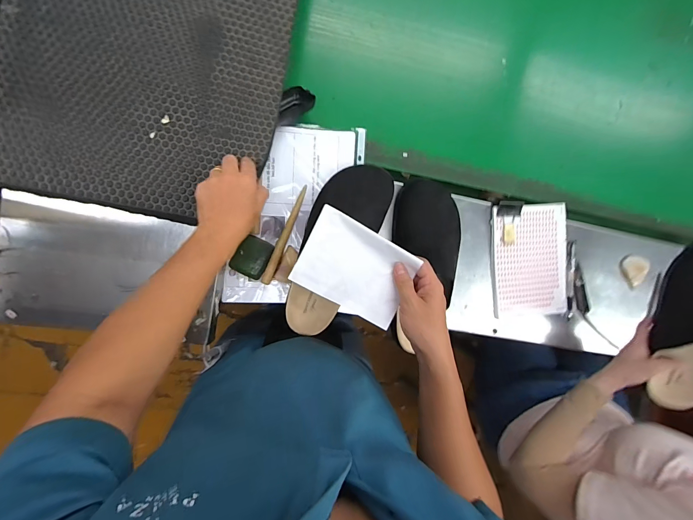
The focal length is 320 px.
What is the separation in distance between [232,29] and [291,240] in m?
0.33

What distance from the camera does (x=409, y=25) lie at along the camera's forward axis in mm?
619

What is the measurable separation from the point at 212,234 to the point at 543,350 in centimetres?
78.5

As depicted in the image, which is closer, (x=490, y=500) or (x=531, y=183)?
(x=490, y=500)

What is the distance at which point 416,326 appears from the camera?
0.39m

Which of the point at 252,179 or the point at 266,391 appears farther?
the point at 252,179

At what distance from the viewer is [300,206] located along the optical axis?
0.56 metres

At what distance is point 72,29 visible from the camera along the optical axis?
448 millimetres

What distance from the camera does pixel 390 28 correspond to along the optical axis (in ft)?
2.01

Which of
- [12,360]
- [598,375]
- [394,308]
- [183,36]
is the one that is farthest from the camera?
[12,360]

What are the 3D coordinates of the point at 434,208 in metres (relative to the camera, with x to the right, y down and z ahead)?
(0.145, -0.085, 0.535)

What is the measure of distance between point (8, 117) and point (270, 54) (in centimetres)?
36.9

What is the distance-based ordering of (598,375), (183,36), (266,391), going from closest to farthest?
1. (266,391)
2. (183,36)
3. (598,375)

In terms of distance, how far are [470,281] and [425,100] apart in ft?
1.19

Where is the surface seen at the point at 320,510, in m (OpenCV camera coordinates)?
(-0.015, 0.148, 0.192)

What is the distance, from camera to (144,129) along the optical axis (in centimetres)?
46.9

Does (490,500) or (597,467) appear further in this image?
(597,467)

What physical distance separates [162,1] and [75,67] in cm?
15.4

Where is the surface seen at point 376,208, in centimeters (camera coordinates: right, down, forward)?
(4.9, -8.3, 51.8)

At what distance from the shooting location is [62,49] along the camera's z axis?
0.45 m

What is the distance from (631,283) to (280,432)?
0.76 metres

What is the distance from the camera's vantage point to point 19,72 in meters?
0.44

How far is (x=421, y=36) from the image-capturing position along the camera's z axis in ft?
2.02
